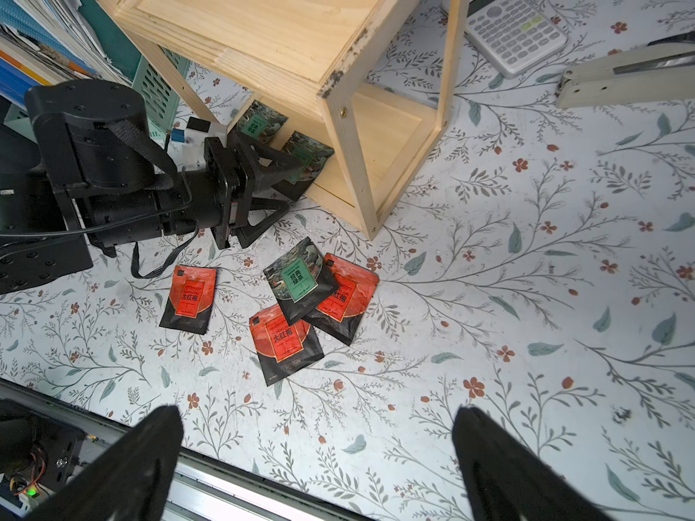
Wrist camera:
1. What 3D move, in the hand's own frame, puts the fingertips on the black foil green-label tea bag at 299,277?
left: 0.031 m / down: 0.112 m / forward: 0.275 m
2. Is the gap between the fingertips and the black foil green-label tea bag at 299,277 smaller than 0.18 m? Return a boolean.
false
